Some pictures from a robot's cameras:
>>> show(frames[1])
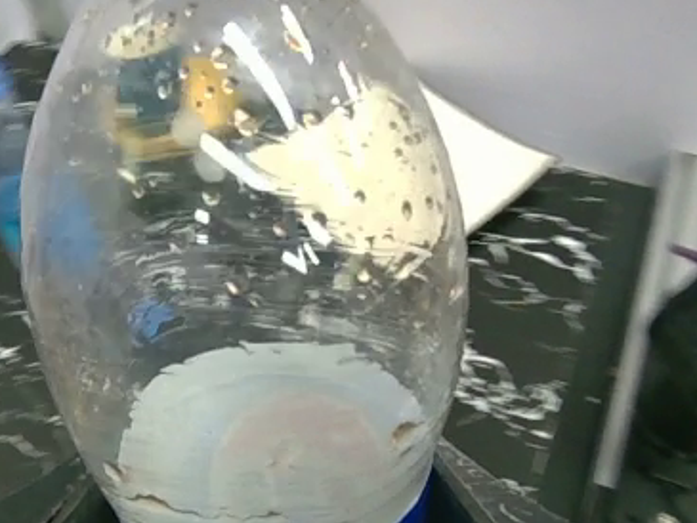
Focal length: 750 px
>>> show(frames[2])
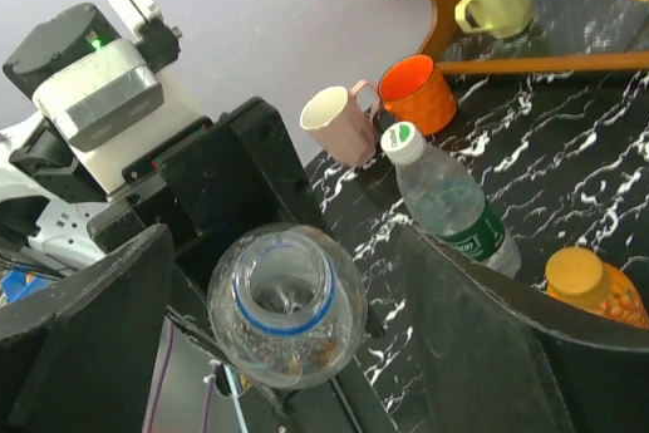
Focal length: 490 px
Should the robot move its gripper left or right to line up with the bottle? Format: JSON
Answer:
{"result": "right"}
